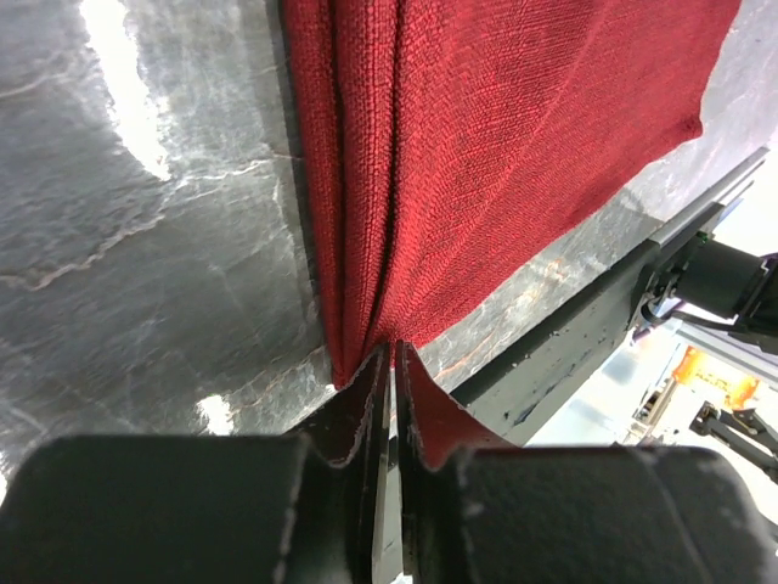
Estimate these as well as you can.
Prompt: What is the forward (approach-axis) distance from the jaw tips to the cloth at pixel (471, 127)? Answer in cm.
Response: ~3.9 centimetres

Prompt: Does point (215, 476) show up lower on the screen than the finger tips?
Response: Yes

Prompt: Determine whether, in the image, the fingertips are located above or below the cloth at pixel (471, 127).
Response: Below

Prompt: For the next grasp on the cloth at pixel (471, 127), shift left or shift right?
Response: Right

